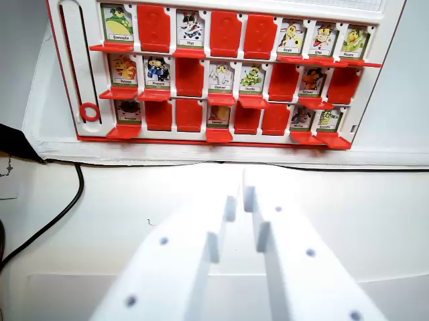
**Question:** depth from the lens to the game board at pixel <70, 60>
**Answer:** 21.5 centimeters

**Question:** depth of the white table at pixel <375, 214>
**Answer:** 26.3 centimeters

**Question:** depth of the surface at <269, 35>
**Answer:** 21.1 centimeters

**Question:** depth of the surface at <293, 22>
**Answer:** 21.6 centimeters

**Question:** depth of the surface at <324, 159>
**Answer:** 28.3 centimeters

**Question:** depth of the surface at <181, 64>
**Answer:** 22.3 centimeters

